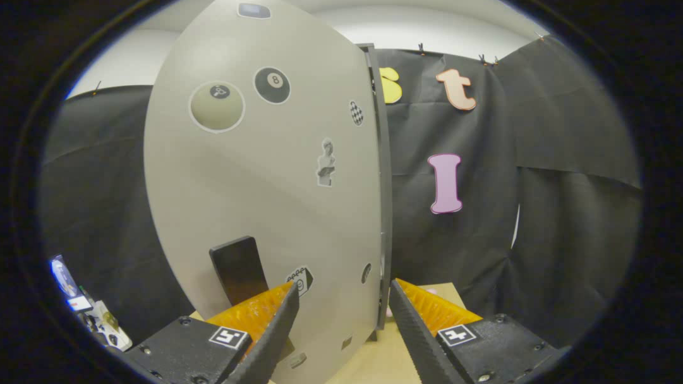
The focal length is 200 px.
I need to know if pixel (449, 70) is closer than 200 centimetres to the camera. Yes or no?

Yes.

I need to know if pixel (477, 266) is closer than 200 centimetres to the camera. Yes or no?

Yes.

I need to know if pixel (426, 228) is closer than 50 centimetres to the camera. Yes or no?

No.

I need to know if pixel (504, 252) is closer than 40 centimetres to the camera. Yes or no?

No.

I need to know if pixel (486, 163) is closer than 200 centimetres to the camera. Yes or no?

Yes.

